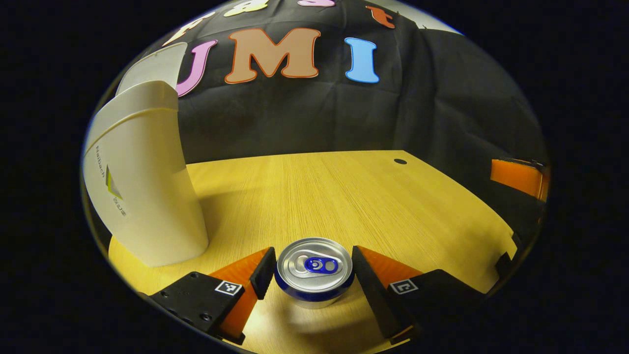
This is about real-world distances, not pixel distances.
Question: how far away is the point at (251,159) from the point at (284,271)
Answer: approx. 52.0 centimetres

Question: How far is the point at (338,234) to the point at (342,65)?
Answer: approx. 61.6 centimetres

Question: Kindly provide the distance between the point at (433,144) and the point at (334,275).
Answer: approx. 66.8 centimetres

